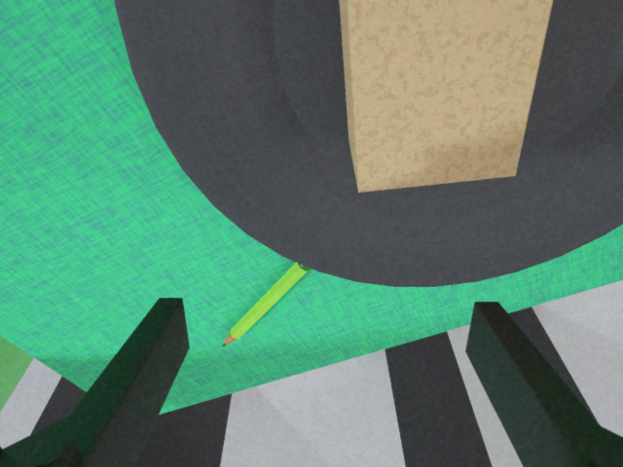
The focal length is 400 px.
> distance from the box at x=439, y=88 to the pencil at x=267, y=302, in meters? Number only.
0.16
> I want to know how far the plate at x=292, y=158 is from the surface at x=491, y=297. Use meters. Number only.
0.16
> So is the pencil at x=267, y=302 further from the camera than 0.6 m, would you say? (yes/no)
No.
